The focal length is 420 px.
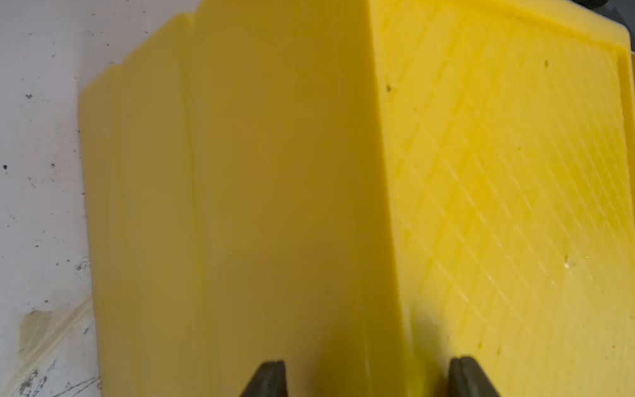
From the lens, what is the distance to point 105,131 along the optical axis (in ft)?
0.679

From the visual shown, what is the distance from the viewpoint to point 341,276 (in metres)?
0.089

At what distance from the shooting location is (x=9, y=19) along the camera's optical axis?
228mm

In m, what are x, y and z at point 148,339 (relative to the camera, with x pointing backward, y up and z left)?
(-0.185, -0.050, 0.065)

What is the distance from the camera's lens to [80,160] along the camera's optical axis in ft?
0.814

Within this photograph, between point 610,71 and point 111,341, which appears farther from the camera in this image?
point 111,341

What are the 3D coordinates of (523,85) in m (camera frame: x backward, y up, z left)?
(-0.122, 0.033, -0.064)

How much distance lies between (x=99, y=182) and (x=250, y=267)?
14.3cm

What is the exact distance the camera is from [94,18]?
250 millimetres

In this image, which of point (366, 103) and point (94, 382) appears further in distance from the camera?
point (94, 382)

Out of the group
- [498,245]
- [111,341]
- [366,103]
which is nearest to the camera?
[366,103]

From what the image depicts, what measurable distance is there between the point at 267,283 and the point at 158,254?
7.3cm

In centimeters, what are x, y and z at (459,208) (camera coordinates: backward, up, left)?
(-10.0, -0.2, -3.5)

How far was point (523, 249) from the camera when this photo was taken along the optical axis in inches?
4.76

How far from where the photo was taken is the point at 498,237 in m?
0.113

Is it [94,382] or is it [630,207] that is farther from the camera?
[94,382]

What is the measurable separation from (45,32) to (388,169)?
0.236 meters

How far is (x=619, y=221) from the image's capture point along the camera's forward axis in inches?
6.83

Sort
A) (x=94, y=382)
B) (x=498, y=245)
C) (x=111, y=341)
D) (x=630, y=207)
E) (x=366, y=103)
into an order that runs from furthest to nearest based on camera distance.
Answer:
(x=94, y=382), (x=111, y=341), (x=630, y=207), (x=498, y=245), (x=366, y=103)

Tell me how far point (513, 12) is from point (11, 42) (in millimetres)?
241

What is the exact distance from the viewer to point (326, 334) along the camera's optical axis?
0.095m

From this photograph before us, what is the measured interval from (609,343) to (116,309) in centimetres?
21.6

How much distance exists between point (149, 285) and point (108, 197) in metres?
0.057
